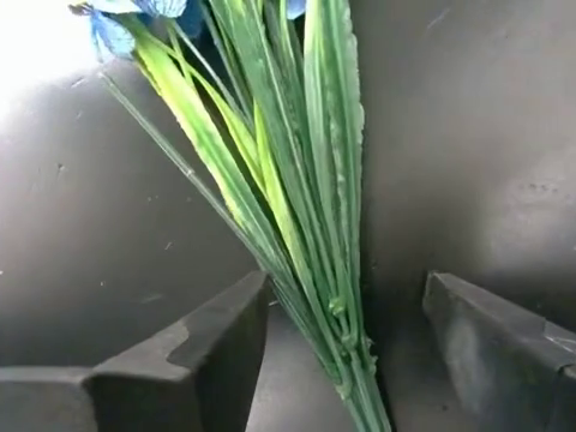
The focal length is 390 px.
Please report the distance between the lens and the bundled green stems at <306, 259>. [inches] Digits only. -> 4.2
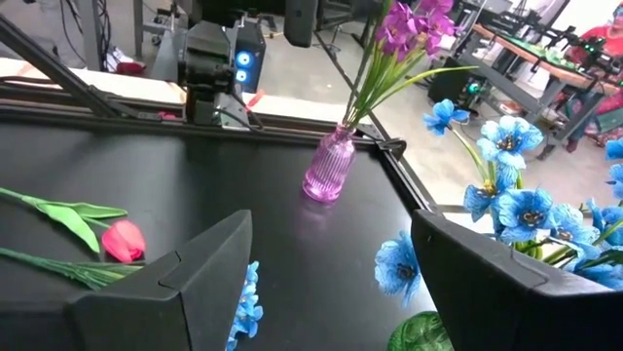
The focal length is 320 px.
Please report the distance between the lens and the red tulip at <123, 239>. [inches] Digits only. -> 13.3
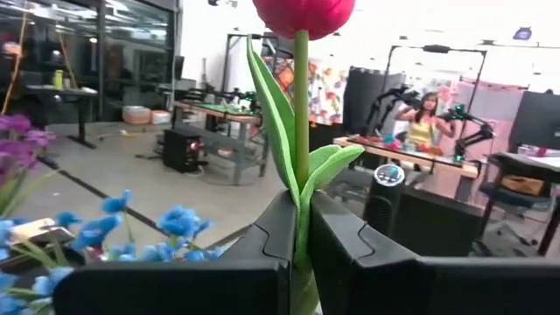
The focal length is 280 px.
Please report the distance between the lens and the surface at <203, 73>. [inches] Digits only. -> 197.9
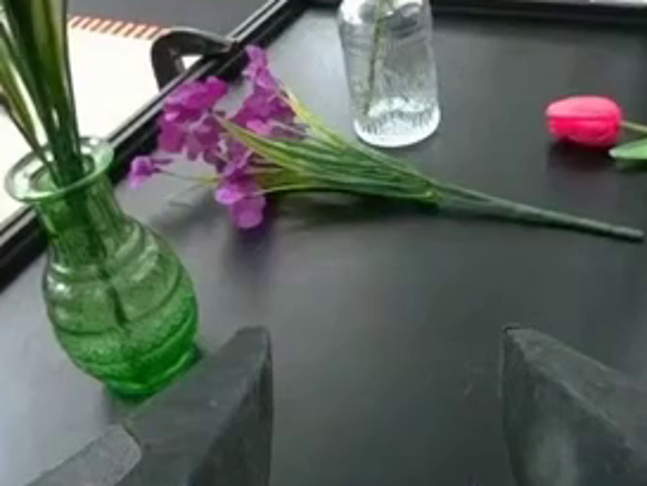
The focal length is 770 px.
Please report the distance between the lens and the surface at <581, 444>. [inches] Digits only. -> 3.1
